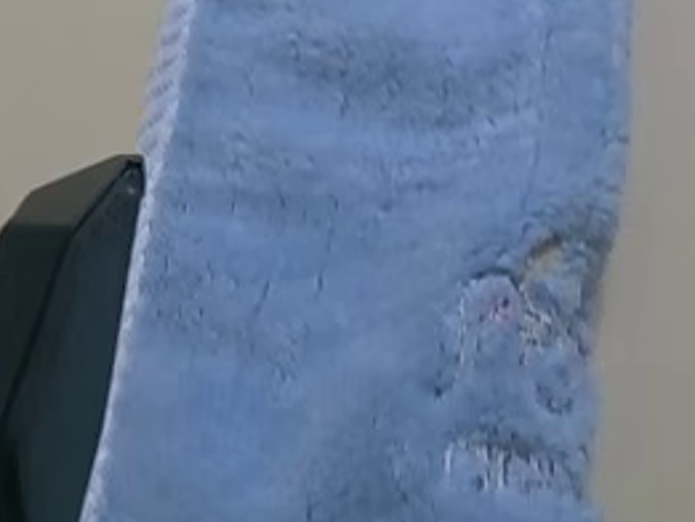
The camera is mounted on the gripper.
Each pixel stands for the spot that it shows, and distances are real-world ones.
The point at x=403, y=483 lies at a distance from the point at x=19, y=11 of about 15.7 centimetres.
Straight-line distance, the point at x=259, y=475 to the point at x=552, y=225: 7.3 centimetres.
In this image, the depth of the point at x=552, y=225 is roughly 20.4 centimetres.
